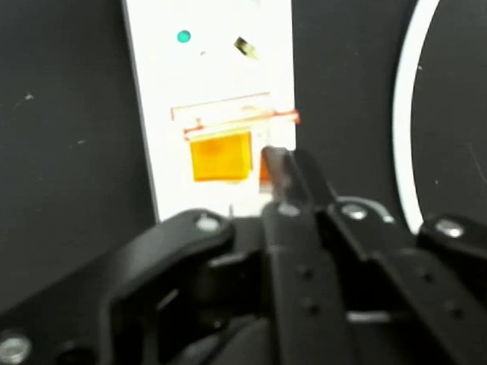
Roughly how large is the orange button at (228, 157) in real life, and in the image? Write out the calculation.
Actual size ≈ 1.9 cm
Opposite edges: (192, 161), (250, 155)
Size in the image = √((250 − 192)² + (161 − 155)²) = 58 px
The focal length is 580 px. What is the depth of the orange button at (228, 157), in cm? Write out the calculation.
Distance from the camera = focal length × actual size ÷ size in the image = 580 × 1.9 ÷ 58 = 19.0 cm
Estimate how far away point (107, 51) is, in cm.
21.1
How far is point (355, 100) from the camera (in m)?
0.235
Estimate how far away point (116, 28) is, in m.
0.208
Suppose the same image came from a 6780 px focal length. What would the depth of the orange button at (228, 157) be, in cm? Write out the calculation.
Distance from the camera = focal length × actual size ÷ size in the image = 6780 × 1.9 ÷ 58 = 222.1 cm
